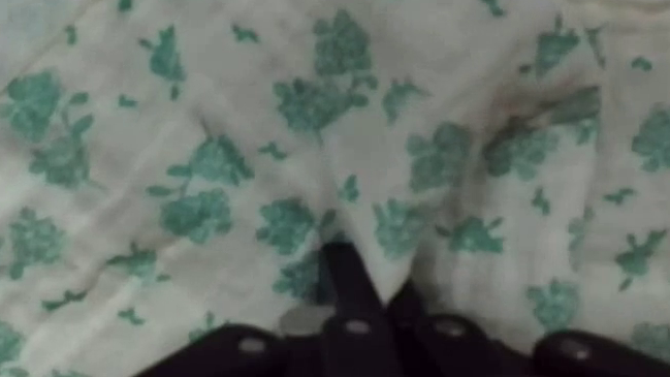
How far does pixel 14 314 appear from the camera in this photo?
15.9cm

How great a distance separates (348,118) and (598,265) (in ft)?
0.199

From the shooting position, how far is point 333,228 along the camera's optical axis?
0.523ft

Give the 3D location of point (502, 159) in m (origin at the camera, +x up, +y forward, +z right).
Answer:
(0.006, 0.160, 0.033)

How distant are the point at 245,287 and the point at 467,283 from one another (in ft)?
0.149

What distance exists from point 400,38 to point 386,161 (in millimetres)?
23

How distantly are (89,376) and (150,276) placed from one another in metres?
0.026

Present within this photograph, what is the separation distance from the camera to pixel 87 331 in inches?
6.29

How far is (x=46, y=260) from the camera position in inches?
6.18

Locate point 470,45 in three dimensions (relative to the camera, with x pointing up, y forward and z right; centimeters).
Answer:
(2.6, 14.7, 2.5)

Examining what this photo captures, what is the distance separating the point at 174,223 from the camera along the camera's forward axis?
0.157m

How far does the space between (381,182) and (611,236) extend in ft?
0.165

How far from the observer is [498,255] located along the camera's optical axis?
159mm

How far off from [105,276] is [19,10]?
59mm

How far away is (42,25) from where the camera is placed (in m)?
0.153

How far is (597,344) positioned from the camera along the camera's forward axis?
0.417ft

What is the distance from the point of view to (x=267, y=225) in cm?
15.8

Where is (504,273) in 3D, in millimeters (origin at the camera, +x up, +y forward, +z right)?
(-17, 158, 33)
